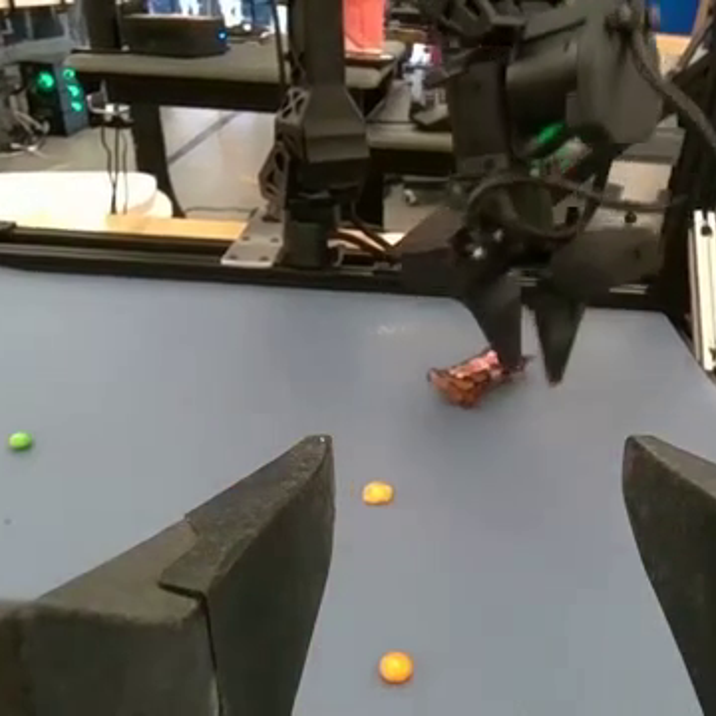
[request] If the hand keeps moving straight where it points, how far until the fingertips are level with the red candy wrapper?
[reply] 34.7 cm
